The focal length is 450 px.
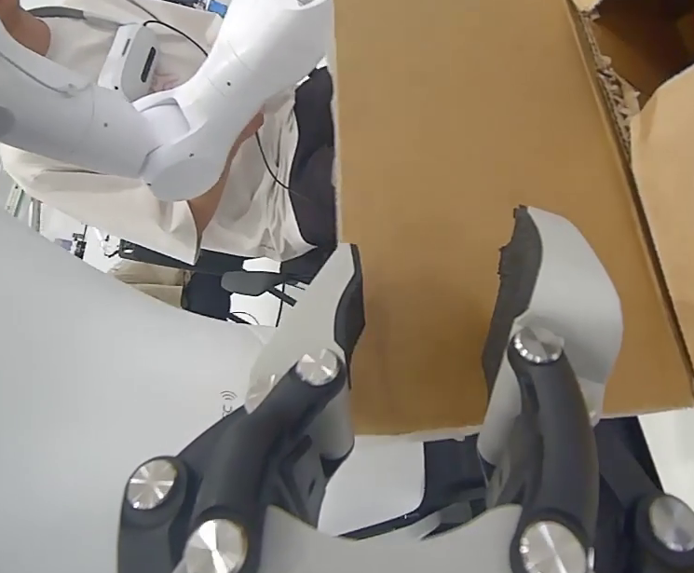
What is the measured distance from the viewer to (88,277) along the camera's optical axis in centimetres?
33.3

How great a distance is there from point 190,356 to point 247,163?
2.221ft

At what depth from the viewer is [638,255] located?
0.523ft

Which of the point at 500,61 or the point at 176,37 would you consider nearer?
the point at 500,61

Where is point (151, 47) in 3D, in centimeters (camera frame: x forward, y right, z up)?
(79.4, -35.5, 42.7)

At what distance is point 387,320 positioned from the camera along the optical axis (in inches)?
5.59

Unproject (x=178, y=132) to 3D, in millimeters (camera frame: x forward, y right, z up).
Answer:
(534, -202, 181)

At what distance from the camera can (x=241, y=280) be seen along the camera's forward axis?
107.9 cm

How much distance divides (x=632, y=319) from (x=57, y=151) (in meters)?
0.512

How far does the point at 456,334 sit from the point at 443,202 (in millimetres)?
46

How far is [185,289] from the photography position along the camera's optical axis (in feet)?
6.248

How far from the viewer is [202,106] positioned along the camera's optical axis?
0.528 m

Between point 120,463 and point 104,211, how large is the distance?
0.632m

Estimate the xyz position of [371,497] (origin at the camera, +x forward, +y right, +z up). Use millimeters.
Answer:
(394, 18, -180)

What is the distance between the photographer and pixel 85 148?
1.523 feet

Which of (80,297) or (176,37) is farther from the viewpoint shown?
(176,37)

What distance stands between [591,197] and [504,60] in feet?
0.243

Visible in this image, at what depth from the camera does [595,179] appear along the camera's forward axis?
0.554 ft

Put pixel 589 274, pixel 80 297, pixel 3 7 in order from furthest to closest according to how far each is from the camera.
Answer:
pixel 3 7 > pixel 80 297 > pixel 589 274

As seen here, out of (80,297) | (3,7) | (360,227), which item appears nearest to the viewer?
(360,227)

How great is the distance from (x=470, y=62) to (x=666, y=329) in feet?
0.434

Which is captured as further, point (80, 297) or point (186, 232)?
point (186, 232)

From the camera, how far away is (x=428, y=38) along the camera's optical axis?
0.178 metres
